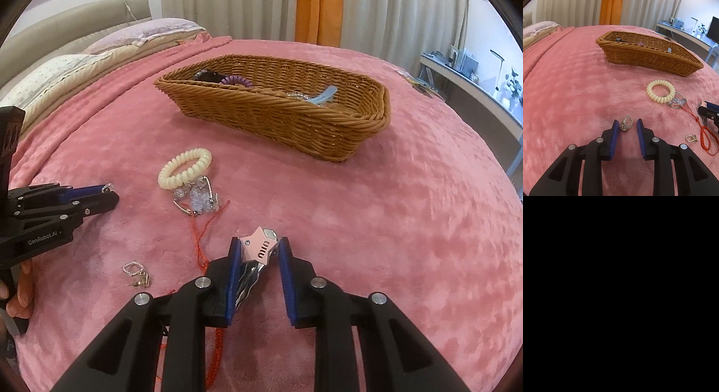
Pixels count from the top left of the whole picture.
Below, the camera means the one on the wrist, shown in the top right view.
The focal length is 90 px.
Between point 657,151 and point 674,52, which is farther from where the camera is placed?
point 674,52

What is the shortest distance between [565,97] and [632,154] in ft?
0.434

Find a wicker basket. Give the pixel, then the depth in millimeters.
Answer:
[647,58], 191 millimeters

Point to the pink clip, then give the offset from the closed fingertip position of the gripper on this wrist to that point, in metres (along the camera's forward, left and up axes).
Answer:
(704, 104), offset (0.007, -0.162, 0.025)

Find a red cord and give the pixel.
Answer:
[707,135]

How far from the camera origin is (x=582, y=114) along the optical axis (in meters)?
0.121

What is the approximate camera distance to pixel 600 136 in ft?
0.341

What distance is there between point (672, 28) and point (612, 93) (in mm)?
1912

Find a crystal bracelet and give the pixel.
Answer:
(677, 102)

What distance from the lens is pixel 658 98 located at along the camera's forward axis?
0.471 ft

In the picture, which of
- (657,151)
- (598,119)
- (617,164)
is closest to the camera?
(657,151)

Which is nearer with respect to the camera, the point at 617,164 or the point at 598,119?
the point at 617,164

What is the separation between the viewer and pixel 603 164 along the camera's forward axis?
82 mm

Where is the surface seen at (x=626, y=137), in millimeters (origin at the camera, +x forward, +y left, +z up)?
(106, -6, -48)

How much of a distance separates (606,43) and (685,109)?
198mm

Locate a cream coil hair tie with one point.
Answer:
(660, 91)

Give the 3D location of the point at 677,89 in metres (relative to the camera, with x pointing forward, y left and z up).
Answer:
(0.176, -0.122, 0.020)

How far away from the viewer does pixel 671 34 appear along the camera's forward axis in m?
1.671

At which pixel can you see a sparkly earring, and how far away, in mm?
(626, 123), 118 mm

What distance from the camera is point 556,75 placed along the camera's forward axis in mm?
175

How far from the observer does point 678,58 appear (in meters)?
0.159

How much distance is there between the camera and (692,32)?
3.750 feet

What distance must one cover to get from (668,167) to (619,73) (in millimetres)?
183
